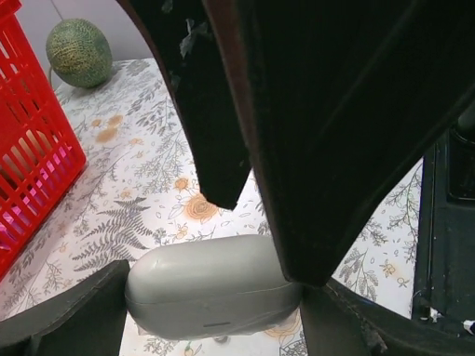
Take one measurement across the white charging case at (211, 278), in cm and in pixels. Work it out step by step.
True span ≈ 3.5 cm
Endpoints: (207, 240), (219, 335)
Span in the image = sqrt((219 - 207)^2 + (335 - 240)^2) = 96 px
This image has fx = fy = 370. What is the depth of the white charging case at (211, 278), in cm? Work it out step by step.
Depth = focal length * true span / span in the image = 370 * 3.5 / 96 = 13.5 cm
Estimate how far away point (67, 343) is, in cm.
8.7
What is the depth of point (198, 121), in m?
0.149
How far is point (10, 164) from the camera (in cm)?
44.1
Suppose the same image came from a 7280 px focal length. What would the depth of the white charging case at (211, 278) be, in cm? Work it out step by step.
Depth = focal length * true span / span in the image = 7280 * 3.5 / 96 = 265.4 cm
